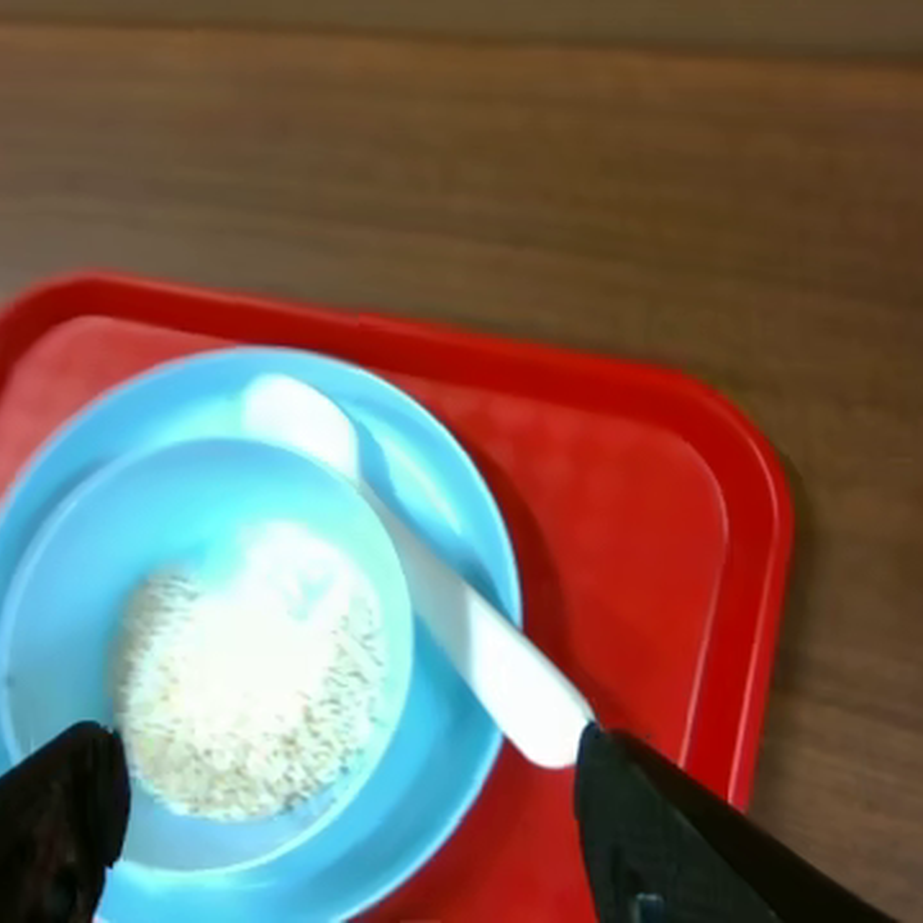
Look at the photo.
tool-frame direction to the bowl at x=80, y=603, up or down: down
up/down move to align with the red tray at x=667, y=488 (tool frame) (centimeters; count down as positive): 4.6
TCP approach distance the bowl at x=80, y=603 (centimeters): 15.0
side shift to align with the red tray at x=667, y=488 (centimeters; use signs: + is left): -9.9
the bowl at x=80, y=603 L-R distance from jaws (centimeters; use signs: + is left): 8.7
